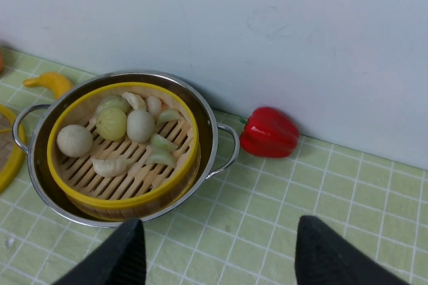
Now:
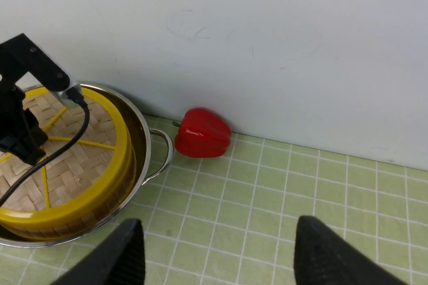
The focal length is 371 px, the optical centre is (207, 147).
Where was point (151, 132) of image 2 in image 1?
[219, 127]
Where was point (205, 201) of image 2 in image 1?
[266, 202]
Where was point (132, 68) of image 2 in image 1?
[206, 62]
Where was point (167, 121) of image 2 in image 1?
[234, 117]
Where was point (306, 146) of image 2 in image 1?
[378, 155]
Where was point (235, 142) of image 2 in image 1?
[302, 144]
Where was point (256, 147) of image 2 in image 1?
[324, 152]
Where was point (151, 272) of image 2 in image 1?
[207, 265]
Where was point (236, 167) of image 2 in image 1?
[301, 170]
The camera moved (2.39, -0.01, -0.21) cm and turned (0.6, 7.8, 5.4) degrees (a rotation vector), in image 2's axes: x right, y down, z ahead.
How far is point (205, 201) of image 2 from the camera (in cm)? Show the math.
Match in image 1: (266, 202)
Lens distortion: small
Without the rotation = (266, 202) rotated by (-0.6, -7.8, -5.4) degrees = (220, 202)
Parallax in x = 220 − 205 = 15 px
Pixels from centre = 220 − 207 = 13 px
Depth = (focal length × move right − pixels from centre × move ahead) ÷ parallax = (371 × 2.39 − 13 × (-0.21)) ÷ 15 = (886.69 − (-2.73)) ÷ 15 = 889.42 ÷ 15 = 59.3 cm
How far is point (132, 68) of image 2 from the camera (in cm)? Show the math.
Match in image 1: (206, 62)
Lens distortion: small
Without the rotation = (206, 62) rotated by (-0.6, -7.8, -5.4) degrees = (147, 68)
Parallax in x = 147 − 132 = 15 px
Pixels from centre = 147 − 207 = -60 px
Depth = (focal length × move right − pixels from centre × move ahead) ÷ parallax = (371 × 2.39 − (-60) × (-0.21)) ÷ 15 = (886.69 − 12.6) ÷ 15 = 874.09 ÷ 15 = 58.3 cm
